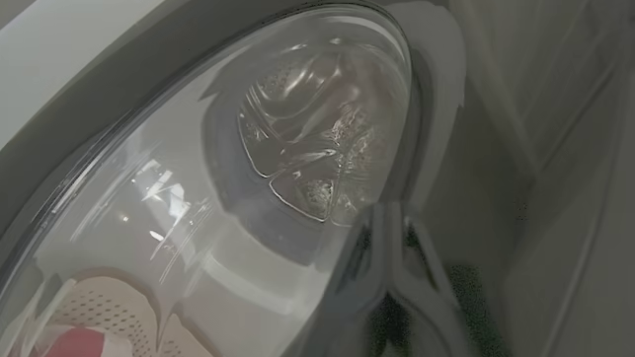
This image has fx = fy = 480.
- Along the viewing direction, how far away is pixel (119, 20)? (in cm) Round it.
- 47cm.
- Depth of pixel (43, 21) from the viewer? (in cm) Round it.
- 49cm.
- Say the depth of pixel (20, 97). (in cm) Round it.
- 54cm.
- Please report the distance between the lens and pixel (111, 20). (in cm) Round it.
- 47cm.
